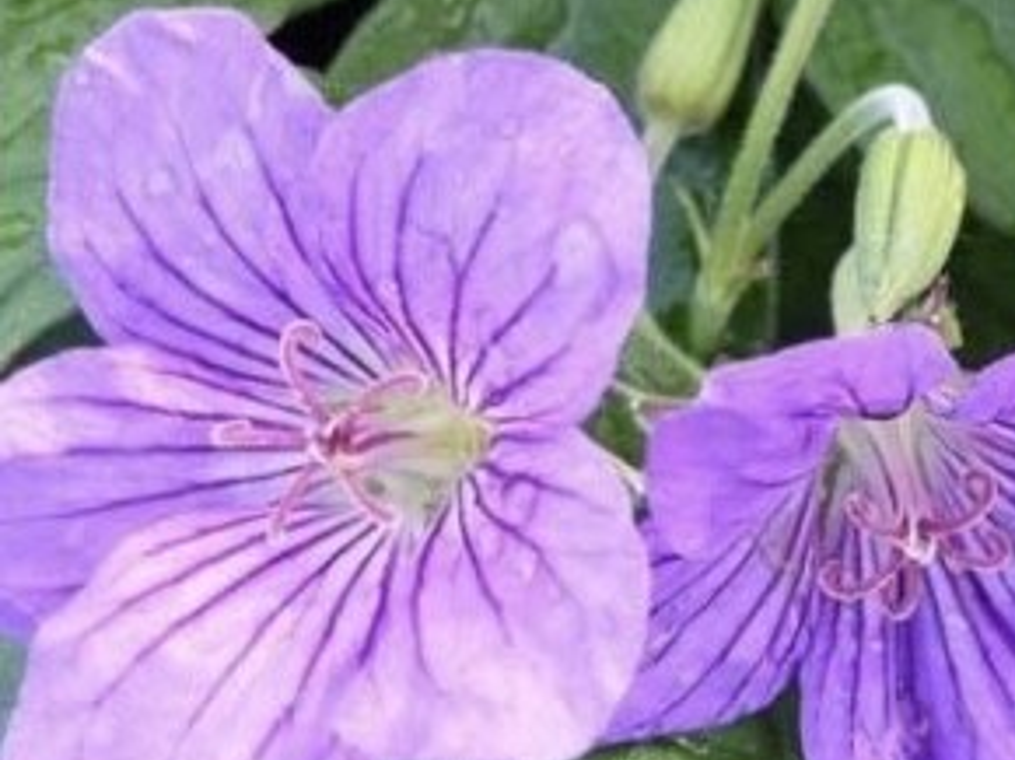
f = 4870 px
real length of the flower center at (x=365, y=439) = 1.3 cm.
depth of the purple flower at (x=964, y=565) = 24.9 cm.
